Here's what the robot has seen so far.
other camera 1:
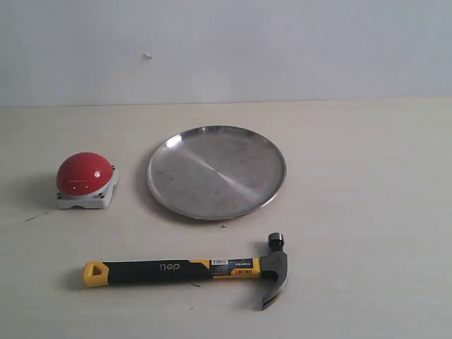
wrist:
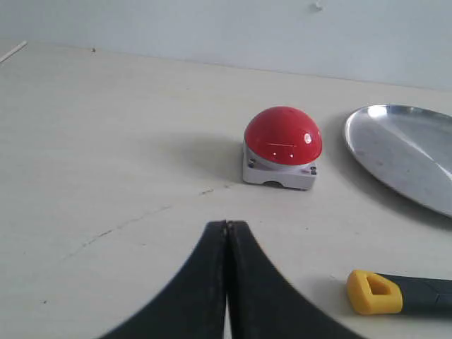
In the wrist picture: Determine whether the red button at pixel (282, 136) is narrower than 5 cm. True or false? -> False
